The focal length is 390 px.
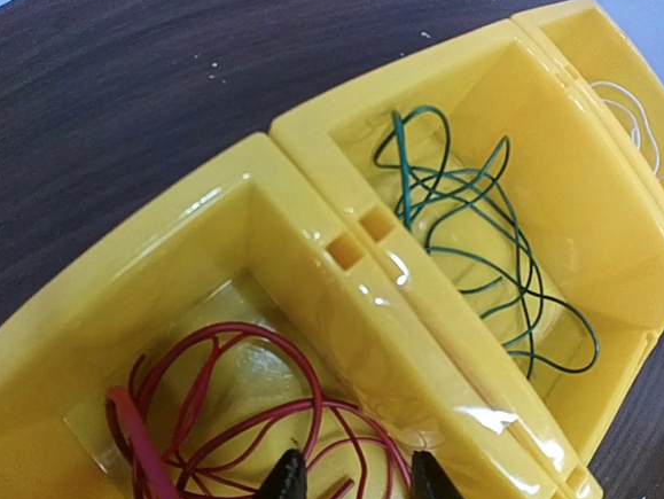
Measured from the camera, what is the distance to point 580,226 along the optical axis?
0.503 ft

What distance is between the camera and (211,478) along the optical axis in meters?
0.12

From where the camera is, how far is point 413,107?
11.5cm

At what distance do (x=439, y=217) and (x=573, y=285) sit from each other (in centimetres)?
8.2

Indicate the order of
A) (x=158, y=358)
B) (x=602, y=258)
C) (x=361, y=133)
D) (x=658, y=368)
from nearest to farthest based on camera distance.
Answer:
(x=361, y=133) → (x=158, y=358) → (x=602, y=258) → (x=658, y=368)

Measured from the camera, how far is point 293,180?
0.273 ft

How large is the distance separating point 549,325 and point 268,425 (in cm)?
14.9

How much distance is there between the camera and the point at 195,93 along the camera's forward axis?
17.2 cm

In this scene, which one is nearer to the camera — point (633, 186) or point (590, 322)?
point (633, 186)

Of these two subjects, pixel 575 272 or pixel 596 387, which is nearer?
pixel 596 387

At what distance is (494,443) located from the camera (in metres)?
0.08

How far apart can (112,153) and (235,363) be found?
0.11m

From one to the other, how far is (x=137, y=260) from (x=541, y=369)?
18.5 cm

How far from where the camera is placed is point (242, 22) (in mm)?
192

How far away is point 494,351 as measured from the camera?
0.273 ft

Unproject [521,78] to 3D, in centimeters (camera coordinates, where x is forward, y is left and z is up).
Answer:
(13.2, -7.4, 6.9)

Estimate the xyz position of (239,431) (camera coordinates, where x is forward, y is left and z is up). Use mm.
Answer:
(123, 34, -64)

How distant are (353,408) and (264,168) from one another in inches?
3.90

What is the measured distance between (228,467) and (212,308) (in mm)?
61

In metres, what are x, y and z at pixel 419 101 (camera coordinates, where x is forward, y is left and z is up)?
(0.115, -0.027, 0.047)

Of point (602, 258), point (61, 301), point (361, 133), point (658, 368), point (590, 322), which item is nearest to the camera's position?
point (61, 301)

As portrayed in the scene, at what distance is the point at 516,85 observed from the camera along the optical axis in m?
0.14
